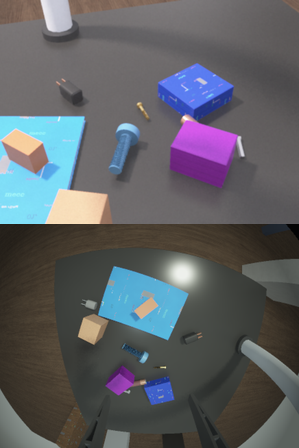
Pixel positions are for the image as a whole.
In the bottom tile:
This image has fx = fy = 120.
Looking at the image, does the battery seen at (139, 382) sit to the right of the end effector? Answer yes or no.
no

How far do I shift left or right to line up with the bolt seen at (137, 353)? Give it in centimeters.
left 1.9 centimeters

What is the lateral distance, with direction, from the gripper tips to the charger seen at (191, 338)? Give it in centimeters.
right 14.6 centimeters

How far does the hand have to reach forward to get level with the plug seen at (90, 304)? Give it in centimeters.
27.2 centimeters

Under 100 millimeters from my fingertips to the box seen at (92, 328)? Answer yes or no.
no

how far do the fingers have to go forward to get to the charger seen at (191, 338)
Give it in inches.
10.0 inches

